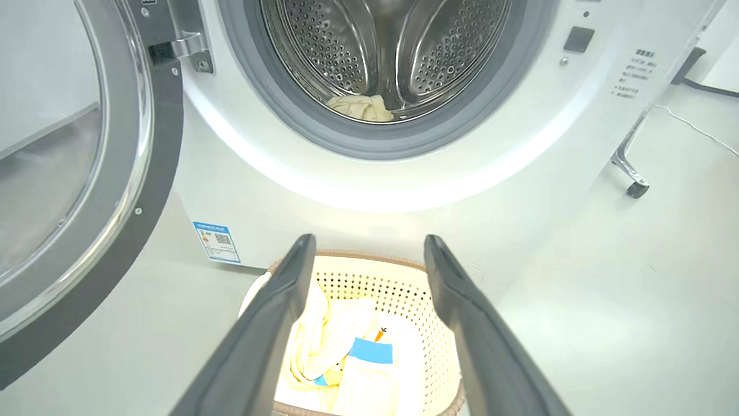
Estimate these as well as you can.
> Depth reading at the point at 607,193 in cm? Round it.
approx. 91 centimetres
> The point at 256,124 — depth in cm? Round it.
approx. 37 centimetres
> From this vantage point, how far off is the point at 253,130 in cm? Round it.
approx. 38 centimetres
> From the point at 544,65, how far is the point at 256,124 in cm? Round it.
approx. 34 centimetres
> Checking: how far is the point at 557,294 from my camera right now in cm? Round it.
approx. 60 centimetres
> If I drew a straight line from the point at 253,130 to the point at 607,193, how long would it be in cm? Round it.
approx. 109 centimetres
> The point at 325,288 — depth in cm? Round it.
approx. 50 centimetres
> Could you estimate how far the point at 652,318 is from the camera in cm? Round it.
approx. 57 centimetres
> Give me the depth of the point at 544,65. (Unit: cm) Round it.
approx. 29 centimetres
